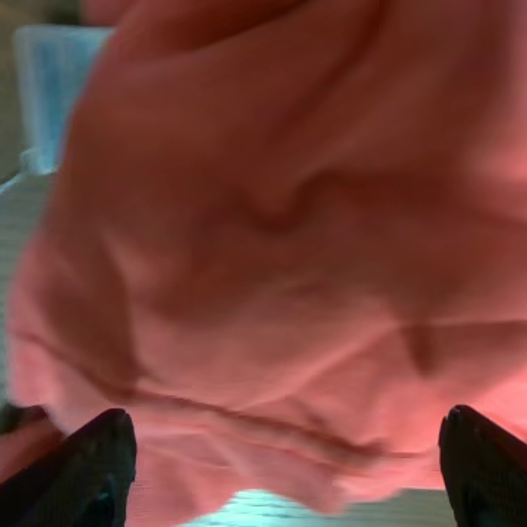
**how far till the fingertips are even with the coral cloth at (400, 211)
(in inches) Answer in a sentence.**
Moving straight along its axis, the tool tip reaches the level of the coral cloth at (400, 211) after 2.0 in.

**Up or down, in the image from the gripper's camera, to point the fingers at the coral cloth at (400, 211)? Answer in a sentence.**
For the fingers to point right at the coral cloth at (400, 211), the wrist-cam view says move up.

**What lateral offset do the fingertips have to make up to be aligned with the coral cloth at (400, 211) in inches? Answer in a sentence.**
The side offset from the fingertips to the coral cloth at (400, 211) works out to 1.2 in to the right.

